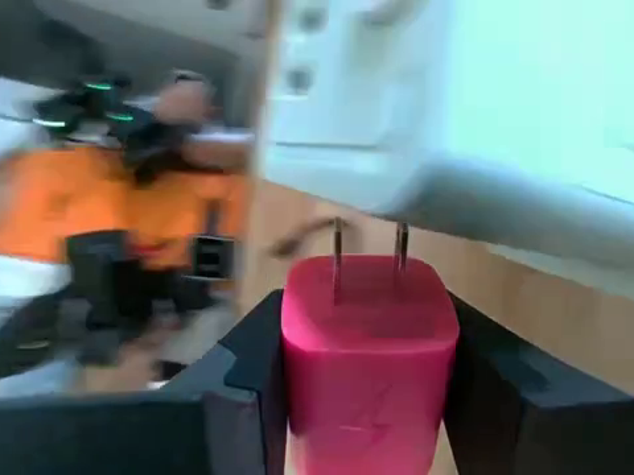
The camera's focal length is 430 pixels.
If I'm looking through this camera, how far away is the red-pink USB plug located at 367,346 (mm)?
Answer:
74 mm
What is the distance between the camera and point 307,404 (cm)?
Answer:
7.8 cm
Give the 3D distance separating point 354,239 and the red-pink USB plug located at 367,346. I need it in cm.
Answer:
14.2 cm
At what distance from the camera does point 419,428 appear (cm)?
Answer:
8.0 cm
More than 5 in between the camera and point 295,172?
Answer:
no
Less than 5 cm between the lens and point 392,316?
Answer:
no
